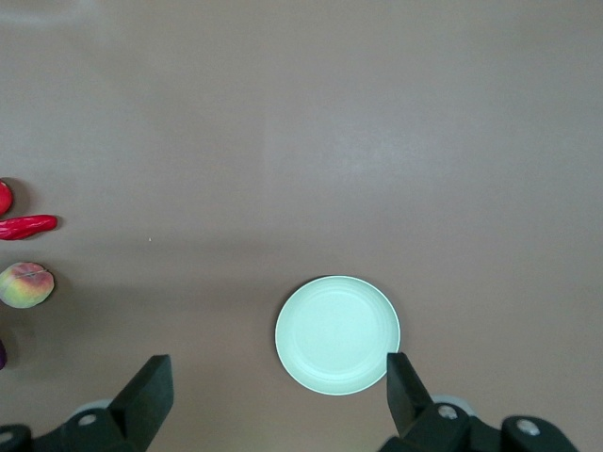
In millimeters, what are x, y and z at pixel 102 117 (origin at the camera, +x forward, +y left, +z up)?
(634, 353, 193)

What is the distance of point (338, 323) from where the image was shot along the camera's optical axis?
0.662 m

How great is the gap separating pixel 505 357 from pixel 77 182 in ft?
2.771

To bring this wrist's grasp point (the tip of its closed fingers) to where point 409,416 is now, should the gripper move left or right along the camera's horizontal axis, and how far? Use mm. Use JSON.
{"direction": "right", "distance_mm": 45}

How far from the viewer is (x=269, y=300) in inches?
26.25

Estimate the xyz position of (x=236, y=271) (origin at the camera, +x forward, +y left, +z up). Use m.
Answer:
(0.661, 0.121, -0.080)

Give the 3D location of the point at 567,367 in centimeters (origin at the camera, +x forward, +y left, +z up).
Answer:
(67.4, -49.3, -26.2)

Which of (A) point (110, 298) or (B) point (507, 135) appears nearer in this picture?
(B) point (507, 135)

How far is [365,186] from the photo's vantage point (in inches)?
25.27

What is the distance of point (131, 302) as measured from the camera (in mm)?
670

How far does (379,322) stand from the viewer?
2.158ft

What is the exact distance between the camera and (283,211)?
0.648 metres

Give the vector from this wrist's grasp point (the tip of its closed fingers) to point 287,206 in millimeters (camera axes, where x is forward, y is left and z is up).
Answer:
(483, 17, 97)

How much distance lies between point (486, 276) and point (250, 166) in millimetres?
469

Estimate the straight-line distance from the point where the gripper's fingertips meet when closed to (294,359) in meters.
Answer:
0.526

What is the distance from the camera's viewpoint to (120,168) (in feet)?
2.110

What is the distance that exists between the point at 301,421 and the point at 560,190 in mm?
634

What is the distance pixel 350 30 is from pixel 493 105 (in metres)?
0.278

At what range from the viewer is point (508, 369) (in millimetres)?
676

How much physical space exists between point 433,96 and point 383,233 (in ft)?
0.821

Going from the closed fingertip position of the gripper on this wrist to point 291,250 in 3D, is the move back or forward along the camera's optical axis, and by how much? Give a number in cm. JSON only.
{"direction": "forward", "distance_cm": 49.2}

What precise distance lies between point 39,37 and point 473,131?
765 mm

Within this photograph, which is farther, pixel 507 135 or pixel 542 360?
pixel 542 360

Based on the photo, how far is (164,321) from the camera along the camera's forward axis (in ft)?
2.207
